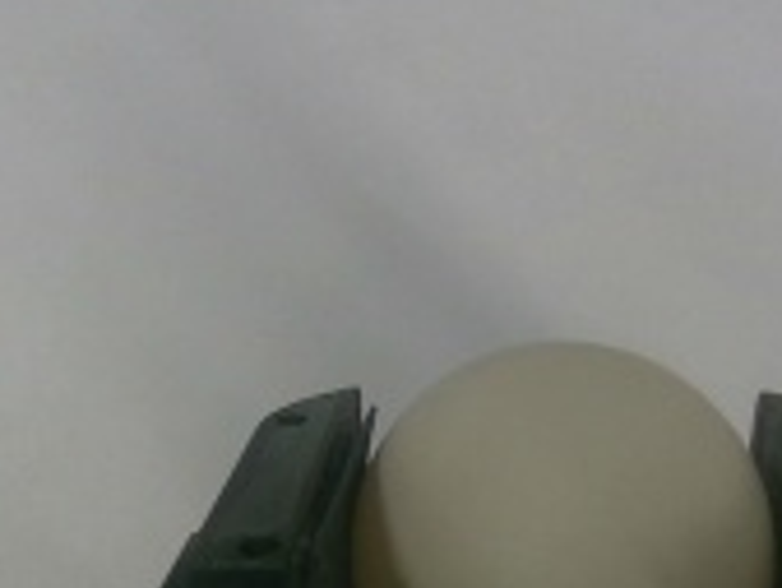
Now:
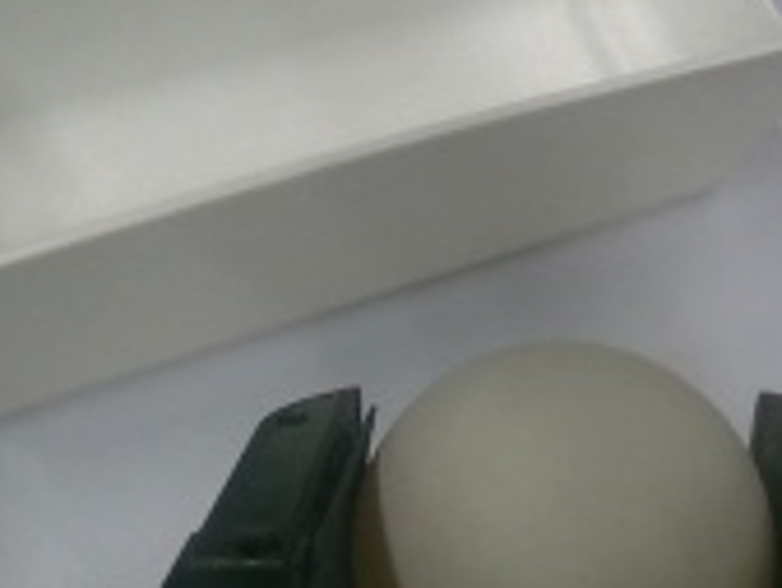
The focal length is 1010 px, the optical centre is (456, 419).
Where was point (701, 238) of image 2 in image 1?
out of view
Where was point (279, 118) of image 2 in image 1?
out of view
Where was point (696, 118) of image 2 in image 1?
out of view
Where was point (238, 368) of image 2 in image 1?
out of view
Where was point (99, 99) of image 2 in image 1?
out of view
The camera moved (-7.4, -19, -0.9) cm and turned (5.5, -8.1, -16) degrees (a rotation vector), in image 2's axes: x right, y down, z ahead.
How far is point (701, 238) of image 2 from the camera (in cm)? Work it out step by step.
Match in image 1: out of view, so can't triangulate
Depth by eye ≈ 33.3 cm
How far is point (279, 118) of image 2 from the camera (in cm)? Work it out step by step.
Match in image 1: out of view, so can't triangulate
Depth by eye ≈ 31.8 cm
